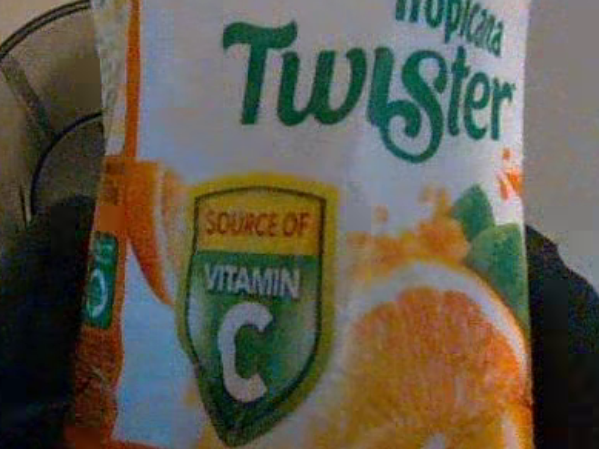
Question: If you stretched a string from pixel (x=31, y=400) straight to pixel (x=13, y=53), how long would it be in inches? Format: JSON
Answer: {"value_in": 16.8}

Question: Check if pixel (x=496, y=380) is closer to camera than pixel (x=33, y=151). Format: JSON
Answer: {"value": true}

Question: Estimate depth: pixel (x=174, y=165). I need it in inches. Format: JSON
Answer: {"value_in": 2.4}

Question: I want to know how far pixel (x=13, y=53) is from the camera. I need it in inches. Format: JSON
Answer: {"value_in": 16.6}

